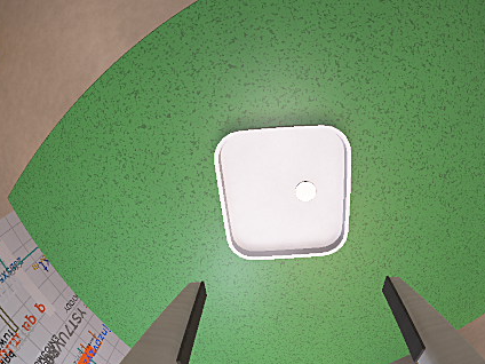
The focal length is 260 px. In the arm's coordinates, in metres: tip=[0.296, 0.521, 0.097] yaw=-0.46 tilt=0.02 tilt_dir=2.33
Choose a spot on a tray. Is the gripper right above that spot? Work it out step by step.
Tray: at (271, 184)
Going straight down, the gripper lands at: (284, 177)
Offset right in the image ≈ -0.012 m
Offset up in the image ≈ -0.007 m
Image right, in the arm's axes = (cos(yaw), sin(yaw)) = (cos(-0.46), sin(-0.46)) = (0.896, -0.444)
Image up, in the arm's axes = (-sin(yaw), cos(yaw)) = (0.444, 0.896)
Move = offset right · image right + offset up · image up = -0.012 · (0.896, -0.444) + (-0.007) · (0.444, 0.896) = (-0.014, -0.001) m
New position = tip + move = (0.296, 0.521) + (-0.014, -0.001) = (0.282, 0.520) m
Distance to move = √((-0.014)² + (-0.001)²) = 0.014 m
Lined up (within 0.02 m)? 0.014 < 0.02, so yes
